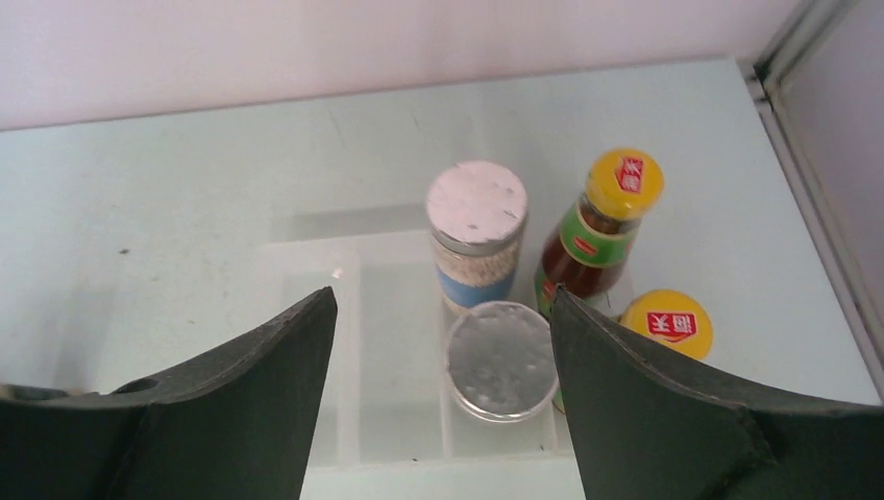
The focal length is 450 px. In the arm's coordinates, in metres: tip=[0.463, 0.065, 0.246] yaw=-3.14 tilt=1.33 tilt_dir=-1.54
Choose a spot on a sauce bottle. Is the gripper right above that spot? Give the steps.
Sauce bottle: pixel (590, 240)
Spot straight below the gripper: (457, 352)
Error right in the picture ~ 0.071 m
Error up in the picture ~ 0.058 m
Picture right, in the arm's axes = (cos(yaw), sin(yaw)) = (cos(-3.14), sin(-3.14)) = (-1.000, -0.002)
Picture up, in the arm's axes = (-sin(yaw), cos(yaw)) = (0.002, -1.000)
Move = error right * picture right + error up * picture up = 0.071 * (-1.000, -0.002) + 0.058 * (0.002, -1.000) = (-0.071, -0.058) m
New position = tip + move = (0.463, 0.065) + (-0.071, -0.058) = (0.392, 0.007) m
Length of the move = sqrt((-0.071)**2 + (-0.058)**2) = 0.092 m
Lined up (within 0.02 m)? 0.092 >= 0.02, so no
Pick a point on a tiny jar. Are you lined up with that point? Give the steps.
Tiny jar: pixel (476, 197)
Spot straight below the gripper: (457, 352)
Error right in the picture ~ 0.012 m
Error up in the picture ~ 0.087 m
Picture right, in the arm's axes = (cos(yaw), sin(yaw)) = (cos(-3.14), sin(-3.14)) = (-1.000, -0.002)
Picture up, in the arm's axes = (-sin(yaw), cos(yaw)) = (0.002, -1.000)
Move = error right * picture right + error up * picture up = 0.012 * (-1.000, -0.002) + 0.087 * (0.002, -1.000) = (-0.012, -0.087) m
New position = tip + move = (0.463, 0.065) + (-0.012, -0.087) = (0.451, -0.022) m
Length of the move = sqrt((-0.012)**2 + (-0.087)**2) = 0.088 m
Lined up (within 0.02 m)? 0.088 >= 0.02, so no
